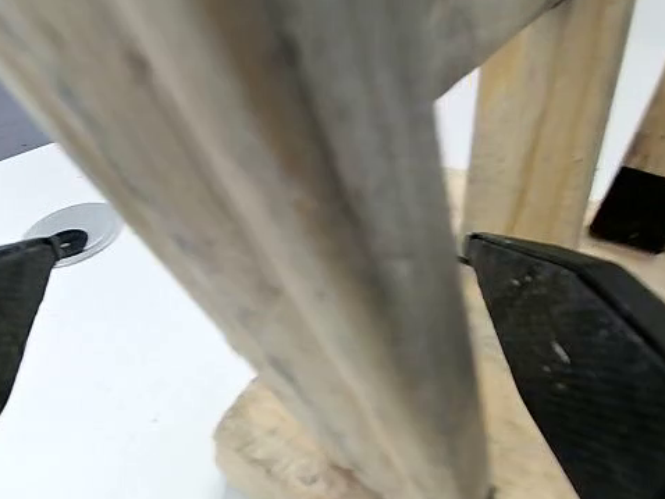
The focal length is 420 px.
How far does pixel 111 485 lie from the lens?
0.454ft

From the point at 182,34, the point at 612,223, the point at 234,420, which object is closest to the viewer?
the point at 182,34

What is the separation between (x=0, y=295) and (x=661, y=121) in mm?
226

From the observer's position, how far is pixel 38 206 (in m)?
0.285

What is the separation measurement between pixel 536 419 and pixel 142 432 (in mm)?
135

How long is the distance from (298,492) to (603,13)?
16.2cm

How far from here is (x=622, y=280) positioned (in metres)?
0.067

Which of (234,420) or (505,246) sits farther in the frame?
(234,420)

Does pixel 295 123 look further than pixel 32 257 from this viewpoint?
No

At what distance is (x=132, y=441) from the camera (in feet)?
0.493

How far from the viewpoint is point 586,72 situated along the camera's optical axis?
0.138 m

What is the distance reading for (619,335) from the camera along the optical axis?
2.38 inches

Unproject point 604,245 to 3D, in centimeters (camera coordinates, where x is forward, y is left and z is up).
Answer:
(21.5, -12.9, 0.2)

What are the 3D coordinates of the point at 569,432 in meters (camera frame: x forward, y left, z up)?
(0.070, -0.037, -0.029)

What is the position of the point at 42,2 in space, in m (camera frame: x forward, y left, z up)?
(0.042, 0.031, 0.026)

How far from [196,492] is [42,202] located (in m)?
0.254

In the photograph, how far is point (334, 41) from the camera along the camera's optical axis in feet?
0.139

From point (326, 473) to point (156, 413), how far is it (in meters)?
0.074

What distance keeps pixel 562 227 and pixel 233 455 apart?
146mm

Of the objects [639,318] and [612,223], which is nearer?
[639,318]

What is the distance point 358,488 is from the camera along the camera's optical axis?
122mm

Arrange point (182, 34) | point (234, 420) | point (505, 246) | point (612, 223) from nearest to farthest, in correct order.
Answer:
point (182, 34) → point (505, 246) → point (234, 420) → point (612, 223)

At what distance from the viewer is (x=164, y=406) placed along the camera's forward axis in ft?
0.528
